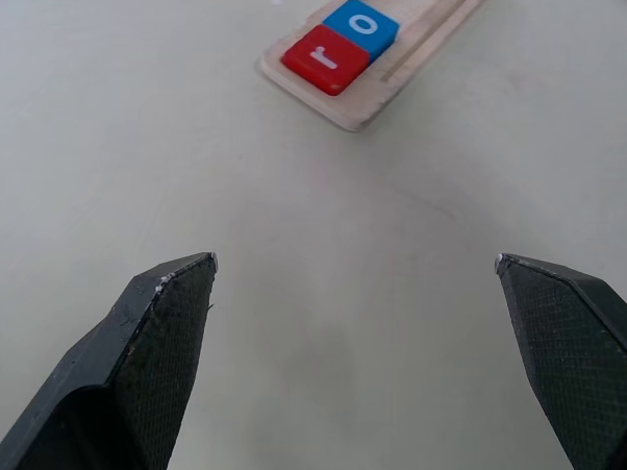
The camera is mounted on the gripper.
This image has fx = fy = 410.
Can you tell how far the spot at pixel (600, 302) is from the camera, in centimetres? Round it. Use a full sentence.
Measured from the camera, the spot at pixel (600, 302) is 7 cm away.
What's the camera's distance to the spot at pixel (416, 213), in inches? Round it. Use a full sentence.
Measured from the camera, the spot at pixel (416, 213) is 7 in away.
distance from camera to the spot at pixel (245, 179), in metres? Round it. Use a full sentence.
Seen from the camera, the spot at pixel (245, 179) lies at a depth of 0.16 m.
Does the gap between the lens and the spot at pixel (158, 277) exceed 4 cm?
yep
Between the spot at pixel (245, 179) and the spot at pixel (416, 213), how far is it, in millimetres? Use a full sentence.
The real-world distance between the spot at pixel (416, 213) and the spot at pixel (245, 179) is approximately 71 mm.
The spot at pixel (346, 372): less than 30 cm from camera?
yep
